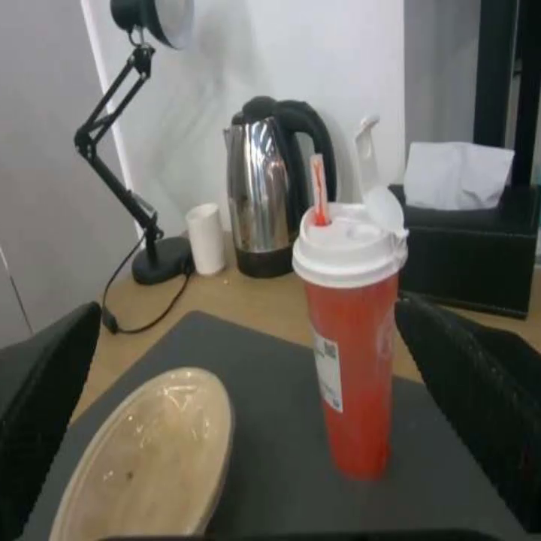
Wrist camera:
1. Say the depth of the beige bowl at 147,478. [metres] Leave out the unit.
0.384
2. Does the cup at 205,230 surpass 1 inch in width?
Yep.
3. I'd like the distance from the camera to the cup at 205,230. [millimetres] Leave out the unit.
720
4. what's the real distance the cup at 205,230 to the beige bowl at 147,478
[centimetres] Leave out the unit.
40.7
